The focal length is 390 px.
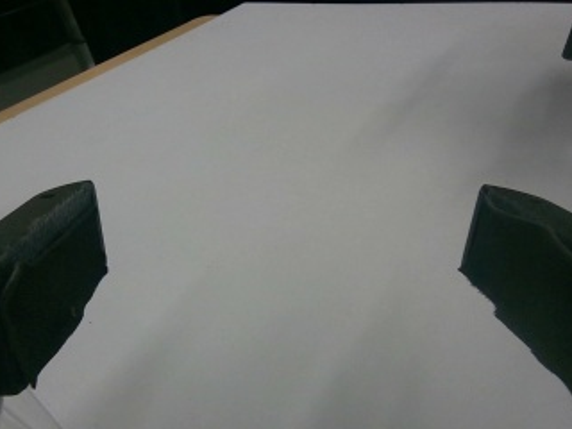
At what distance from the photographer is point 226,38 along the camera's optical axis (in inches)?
19.29

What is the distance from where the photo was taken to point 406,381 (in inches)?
5.78

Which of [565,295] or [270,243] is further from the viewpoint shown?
[270,243]

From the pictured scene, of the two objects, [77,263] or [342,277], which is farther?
[342,277]

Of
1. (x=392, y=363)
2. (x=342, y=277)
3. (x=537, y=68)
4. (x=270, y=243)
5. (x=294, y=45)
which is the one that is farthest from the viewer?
(x=294, y=45)

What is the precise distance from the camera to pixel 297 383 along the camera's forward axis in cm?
14.9

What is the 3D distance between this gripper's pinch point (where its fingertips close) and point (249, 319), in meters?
0.077

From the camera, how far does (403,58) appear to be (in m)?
0.379

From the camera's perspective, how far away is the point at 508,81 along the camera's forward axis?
321mm

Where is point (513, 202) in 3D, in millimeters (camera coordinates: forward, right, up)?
(81, 46, 2)

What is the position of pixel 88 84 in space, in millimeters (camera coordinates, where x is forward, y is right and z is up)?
(425, -225, 148)

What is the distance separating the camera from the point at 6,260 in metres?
0.060

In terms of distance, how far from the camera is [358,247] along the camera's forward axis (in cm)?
20.0

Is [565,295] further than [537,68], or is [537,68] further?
[537,68]

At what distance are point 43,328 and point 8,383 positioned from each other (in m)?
0.010

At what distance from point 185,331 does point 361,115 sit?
21.2 centimetres

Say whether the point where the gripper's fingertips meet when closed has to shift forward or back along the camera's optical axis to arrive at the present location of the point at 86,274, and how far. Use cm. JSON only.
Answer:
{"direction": "back", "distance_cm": 3.0}

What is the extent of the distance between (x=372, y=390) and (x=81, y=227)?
4.62 inches

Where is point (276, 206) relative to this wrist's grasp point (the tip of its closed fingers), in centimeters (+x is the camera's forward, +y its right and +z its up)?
(11.9, -0.7, 0.7)

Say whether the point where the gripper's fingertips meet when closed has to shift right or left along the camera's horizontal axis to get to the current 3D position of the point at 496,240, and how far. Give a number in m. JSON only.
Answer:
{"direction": "right", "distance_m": 0.042}

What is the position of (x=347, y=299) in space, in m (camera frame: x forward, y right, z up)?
(0.176, 0.027, -0.038)

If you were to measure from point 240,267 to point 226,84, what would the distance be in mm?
241

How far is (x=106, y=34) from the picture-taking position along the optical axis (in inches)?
81.07

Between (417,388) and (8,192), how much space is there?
29.5cm

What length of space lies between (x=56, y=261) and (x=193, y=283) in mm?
122

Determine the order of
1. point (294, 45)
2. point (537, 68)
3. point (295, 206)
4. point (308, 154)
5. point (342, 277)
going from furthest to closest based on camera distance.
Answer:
point (294, 45), point (537, 68), point (308, 154), point (295, 206), point (342, 277)

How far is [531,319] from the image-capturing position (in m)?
0.078
